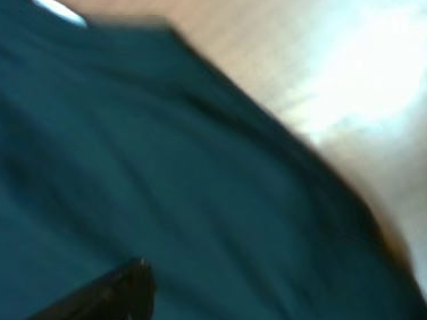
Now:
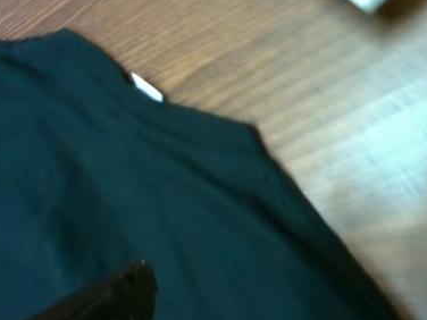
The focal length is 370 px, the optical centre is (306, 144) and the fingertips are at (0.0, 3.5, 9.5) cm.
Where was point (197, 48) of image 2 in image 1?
out of view
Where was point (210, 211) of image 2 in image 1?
[149, 116]
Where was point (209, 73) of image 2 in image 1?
out of view
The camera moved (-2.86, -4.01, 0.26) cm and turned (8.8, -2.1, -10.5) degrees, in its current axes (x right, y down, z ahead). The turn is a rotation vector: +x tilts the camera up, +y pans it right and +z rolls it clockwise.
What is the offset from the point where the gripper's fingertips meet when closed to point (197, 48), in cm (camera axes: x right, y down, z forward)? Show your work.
Match in image 1: out of view, so can't triangulate
Depth by eye ≈ 23.0 cm
Right of the camera = (x − centre x) × depth / focal length = (197 − 306) × 23.0 / 370 = -6.8 cm
Down from the camera = (y − centre y) × depth / focal length = (48 − 144) × 23.0 / 370 = -6.0 cm
From the fingertips = (right, down, depth) − fingertips = (-6.8, -6.0, 23.0) − (0.0, 3.5, 9.5) = (-6.8, -9.5, 13.5) cm
Would closing now pinch that exact spot? no
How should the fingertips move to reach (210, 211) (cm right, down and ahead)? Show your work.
Match in image 1: (149, 116)
Lens distortion: small
Without the rotation = (149, 116) rotated by (-8.8, 2.1, 10.5) degrees = (168, 146)
Shift in y = 146 − 211 = -65 px
Pixels from centre = 146 − 144 = 2 px
Depth = (focal length × move down − pixels from centre × move ahead) / shift = (370 × (-4.01) − 2 × 0.26) / (-65) = (-1483.7 − 0.52) / (-65) = -1484.22 / (-65) = 22.8 cm
Right of the camera = (x − centre x) × depth / focal length = (210 − 306) × 22.8 / 370 = -5.9 cm
Down from the camera = (y − centre y) × depth / focal length = (211 − 144) × 22.8 / 370 = 4.1 cm
From the fingertips = (right, down, depth) − fingertips = (-5.9, 4.1, 22.8) − (0.0, 3.5, 9.5) = (-5.9, 0.6, 13.3) cm
Would closing now pinch that exact spot? no
